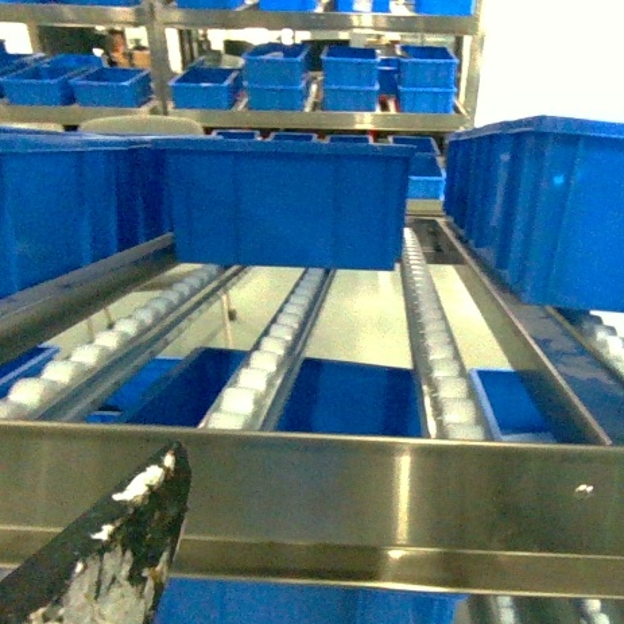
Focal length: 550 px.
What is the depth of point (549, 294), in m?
0.522
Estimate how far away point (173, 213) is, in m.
0.748
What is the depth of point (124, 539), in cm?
7.6
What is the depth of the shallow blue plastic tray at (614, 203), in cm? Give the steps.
True size ~ 16.8 cm
Edge pixels: (606, 309), (621, 124)
Size in pixels = sqrt((621 - 606)**2 + (309 - 124)**2) = 186 px
Distance from the camera = focal length * true size / size in pixels = 550 * 16.8 / 186 = 49.7 cm
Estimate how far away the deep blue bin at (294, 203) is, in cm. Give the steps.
True size ~ 32.3 cm
Edge pixels: (168, 198), (403, 209)
Size in pixels = sqrt((403 - 168)**2 + (209 - 198)**2) = 235 px
Distance from the camera = focal length * true size / size in pixels = 550 * 32.3 / 235 = 75.6 cm
